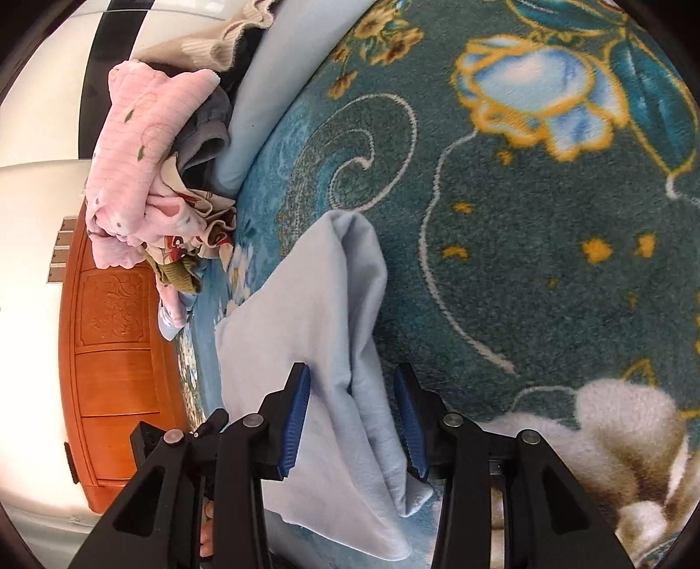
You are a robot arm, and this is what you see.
(1) What's the 3D distance the spot at (169, 169) to the spot at (558, 222)? Reply in plain English.
Solution: About 0.334 m, straight-line.
(2) Estimate the distance from the camera to the spot at (290, 352). Reply in plain English.
Solution: It's 0.142 m away.
(3) How far back from the lens is the spot at (531, 240)? Reply in plain English.
Solution: Roughly 0.077 m.
(4) Relative to the camera, is the spot at (169, 169) nearer than the spot at (460, 176)? Return a boolean.
Solution: false
(5) Is the spot at (534, 370) out past 0.04 m from the camera? Return a boolean.
Solution: true
(6) Is the spot at (558, 222) further away from the camera than the spot at (443, 212)? Return a boolean.
Solution: false
